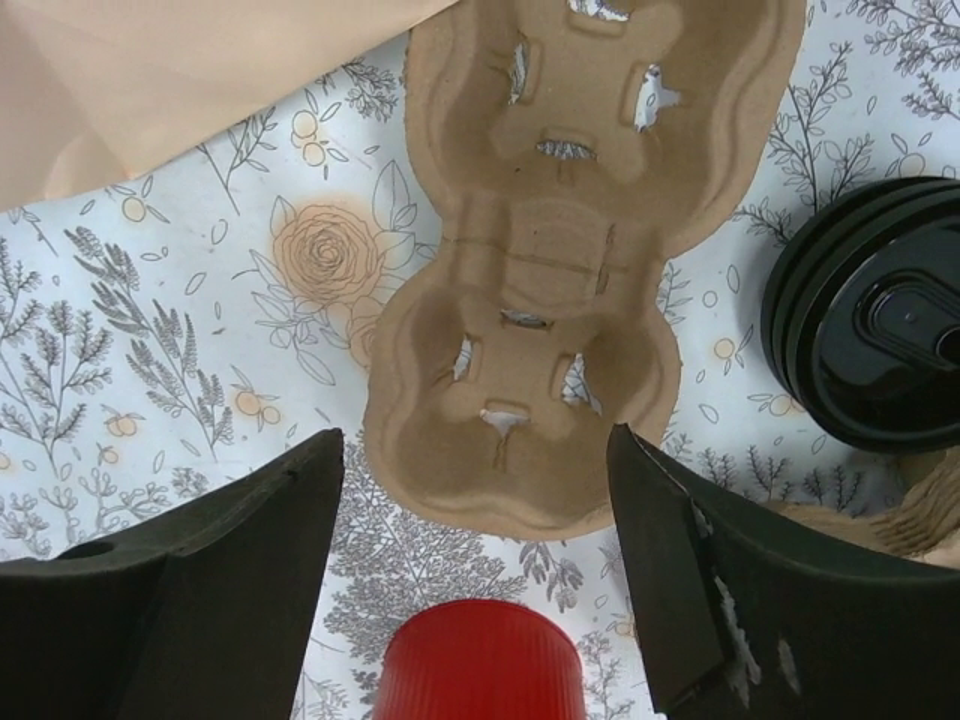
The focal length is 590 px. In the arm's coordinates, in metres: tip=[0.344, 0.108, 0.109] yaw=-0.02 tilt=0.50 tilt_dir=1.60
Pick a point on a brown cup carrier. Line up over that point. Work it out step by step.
Brown cup carrier: pixel (555, 287)
Spot straight below the gripper: (484, 328)
Error right in the image ≈ 0.023 m
Error up in the image ≈ 0.027 m
Image right, in the arm's axes = (cos(yaw), sin(yaw)) = (cos(-0.02), sin(-0.02)) = (1.000, -0.020)
Image up, in the arm's axes = (-sin(yaw), cos(yaw)) = (0.020, 1.000)
Move = error right · image right + error up · image up = 0.023 · (1.000, -0.020) + 0.027 · (0.020, 1.000) = (0.024, 0.027) m
Goal = tip + move = (0.344, 0.108) + (0.024, 0.027) = (0.368, 0.135) m
Distance to move = √(0.024² + 0.027²) = 0.036 m
Lined up already (within 0.02 m)? 0.036 ≥ 0.02, so no
